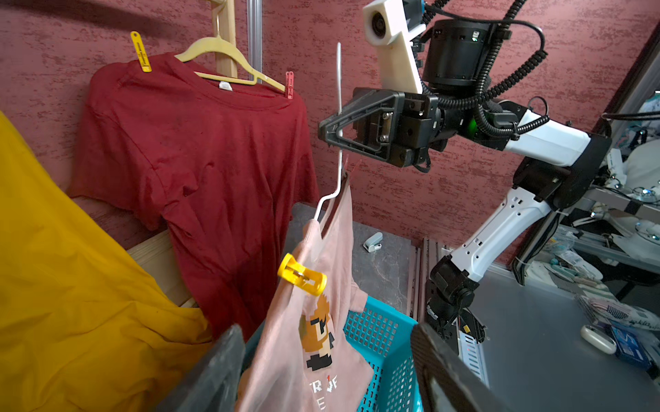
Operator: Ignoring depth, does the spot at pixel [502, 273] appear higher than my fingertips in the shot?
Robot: yes
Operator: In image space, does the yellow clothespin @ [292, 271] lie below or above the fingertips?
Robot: above
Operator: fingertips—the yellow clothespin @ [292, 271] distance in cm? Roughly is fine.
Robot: 6
